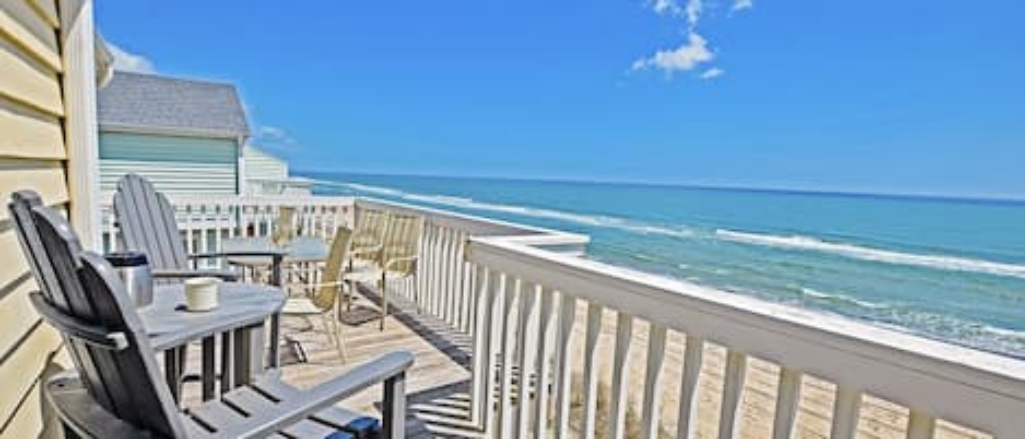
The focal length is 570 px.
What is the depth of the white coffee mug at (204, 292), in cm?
186.7
